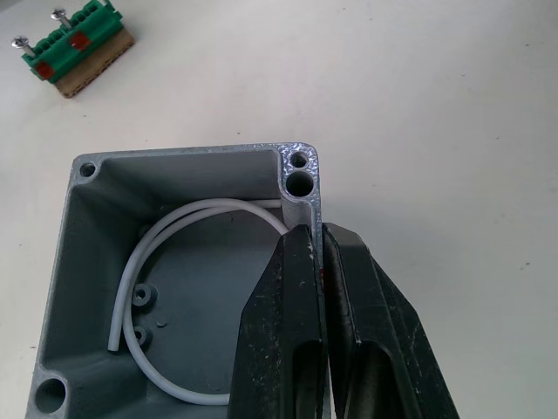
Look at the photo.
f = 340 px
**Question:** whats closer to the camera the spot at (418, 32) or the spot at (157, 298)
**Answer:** the spot at (157, 298)

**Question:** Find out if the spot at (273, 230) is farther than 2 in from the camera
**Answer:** yes

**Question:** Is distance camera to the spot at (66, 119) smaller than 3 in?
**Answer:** no

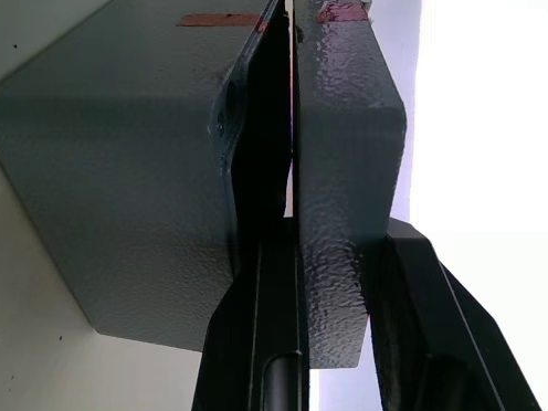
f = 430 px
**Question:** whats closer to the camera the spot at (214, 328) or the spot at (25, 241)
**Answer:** the spot at (214, 328)

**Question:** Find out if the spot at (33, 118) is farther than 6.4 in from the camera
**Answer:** no

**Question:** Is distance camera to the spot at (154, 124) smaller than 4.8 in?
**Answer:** yes

